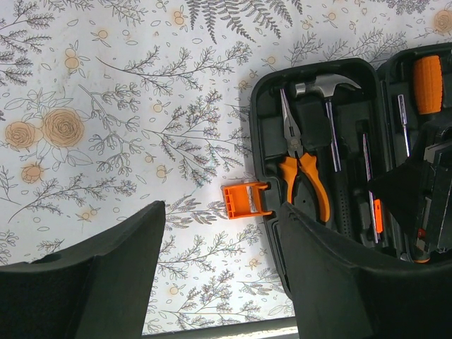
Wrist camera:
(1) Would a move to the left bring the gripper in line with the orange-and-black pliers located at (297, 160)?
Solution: no
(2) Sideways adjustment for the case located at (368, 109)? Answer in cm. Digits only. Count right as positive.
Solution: 15.5
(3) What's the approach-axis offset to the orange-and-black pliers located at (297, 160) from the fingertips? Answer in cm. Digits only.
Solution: 11.6
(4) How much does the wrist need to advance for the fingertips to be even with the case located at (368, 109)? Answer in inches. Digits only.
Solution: 6.2
